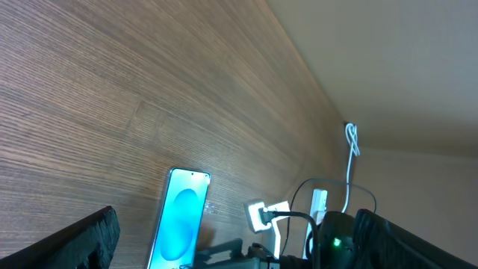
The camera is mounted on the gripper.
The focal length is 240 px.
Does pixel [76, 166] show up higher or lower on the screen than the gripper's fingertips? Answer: higher
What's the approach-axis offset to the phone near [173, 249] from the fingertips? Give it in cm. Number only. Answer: 14.5
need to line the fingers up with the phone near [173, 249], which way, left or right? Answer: left
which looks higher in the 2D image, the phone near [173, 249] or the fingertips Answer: the fingertips
